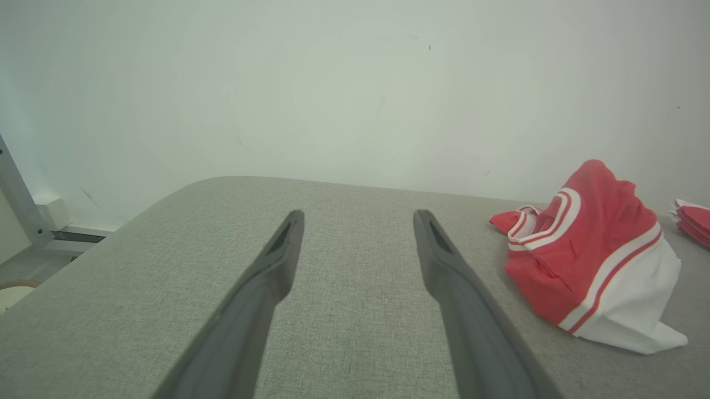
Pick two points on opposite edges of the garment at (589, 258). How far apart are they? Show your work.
True size ≈ 15.9 cm
Opposite edges: (553, 197), (646, 353)
Size in pixels = √((646 - 553)² + (353 - 197)²) = 182 px
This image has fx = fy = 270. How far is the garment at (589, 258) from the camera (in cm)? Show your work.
Distance = focal length · true size / size in pixels = 270 · 15.9 / 182 = 23.6 cm
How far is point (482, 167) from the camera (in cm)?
62.8
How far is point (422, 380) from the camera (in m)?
0.193
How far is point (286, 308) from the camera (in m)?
0.235
